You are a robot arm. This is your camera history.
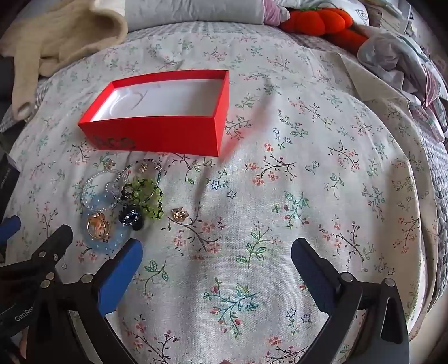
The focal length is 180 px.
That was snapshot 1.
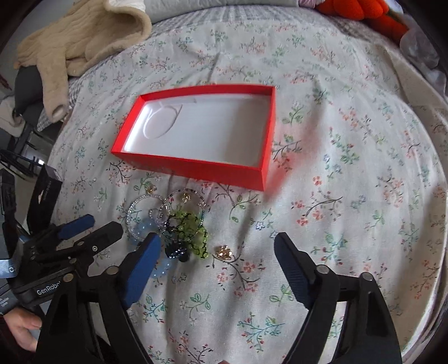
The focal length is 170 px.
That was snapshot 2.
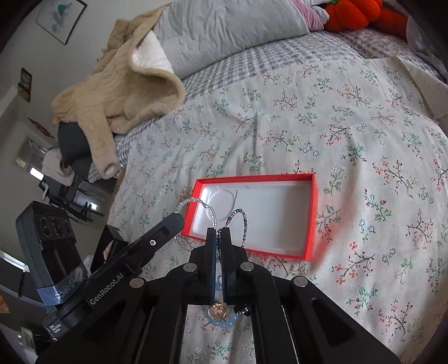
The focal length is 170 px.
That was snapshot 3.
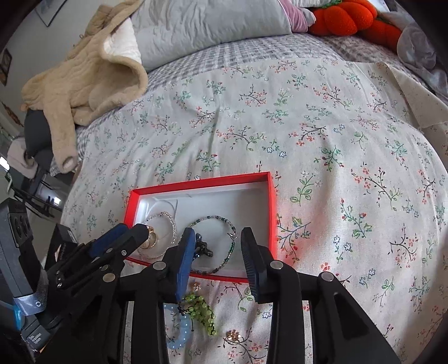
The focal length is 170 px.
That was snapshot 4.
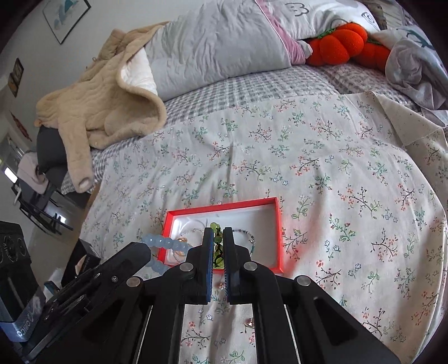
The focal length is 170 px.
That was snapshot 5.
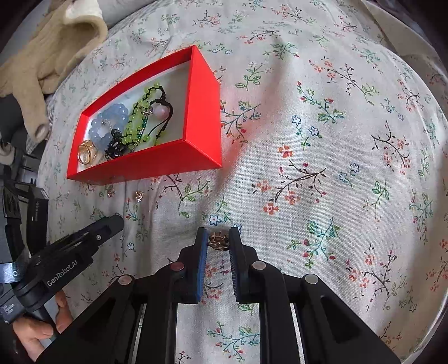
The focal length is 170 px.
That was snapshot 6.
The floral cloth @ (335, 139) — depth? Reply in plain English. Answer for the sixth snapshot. Its depth is about 11.6 cm.
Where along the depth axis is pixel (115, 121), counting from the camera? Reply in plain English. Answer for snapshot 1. Pixel (115, 121) sits about 15.3 cm away.
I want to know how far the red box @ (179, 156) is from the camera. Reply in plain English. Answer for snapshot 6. It's roughly 11.1 cm from the lens.
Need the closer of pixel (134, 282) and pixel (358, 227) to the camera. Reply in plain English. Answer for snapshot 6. Should be pixel (134, 282).
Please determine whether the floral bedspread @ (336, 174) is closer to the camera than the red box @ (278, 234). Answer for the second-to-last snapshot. nope
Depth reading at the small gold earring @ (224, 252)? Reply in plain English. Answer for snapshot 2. Maybe 16.4 cm.
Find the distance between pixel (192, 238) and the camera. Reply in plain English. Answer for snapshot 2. I'd estimate 17.3 cm.
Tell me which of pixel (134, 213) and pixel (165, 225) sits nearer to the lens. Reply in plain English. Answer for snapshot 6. Should be pixel (165, 225).
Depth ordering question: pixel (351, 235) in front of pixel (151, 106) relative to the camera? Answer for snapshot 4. yep
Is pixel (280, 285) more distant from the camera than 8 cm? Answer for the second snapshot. yep
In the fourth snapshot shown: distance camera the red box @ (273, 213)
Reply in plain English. That's 13.5 cm.
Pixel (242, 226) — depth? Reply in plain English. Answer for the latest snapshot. Approximately 12.9 cm.
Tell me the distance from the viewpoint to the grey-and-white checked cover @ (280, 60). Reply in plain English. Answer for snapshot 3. 34.6 cm from the camera.
